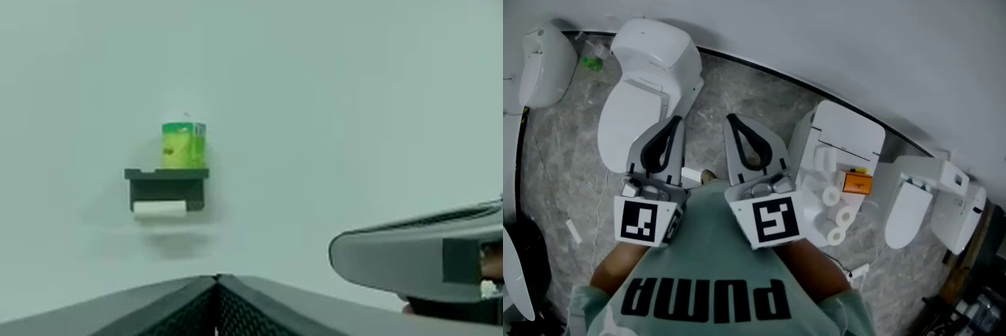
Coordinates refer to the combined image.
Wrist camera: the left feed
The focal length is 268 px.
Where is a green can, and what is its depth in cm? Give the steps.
Location: (181, 144)
Edges: (183, 121), (183, 168)
Size in the image = 168 - 121 = 47 px
True size ≈ 9.2 cm
Distance from the camera = focal length * true size / size in the image = 268 * 9.2 / 47 = 52.5 cm
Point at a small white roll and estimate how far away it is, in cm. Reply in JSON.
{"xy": [158, 208], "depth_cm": 50.5}
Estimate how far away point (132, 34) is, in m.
0.618
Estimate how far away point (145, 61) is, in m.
0.617
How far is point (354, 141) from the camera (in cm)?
70.2
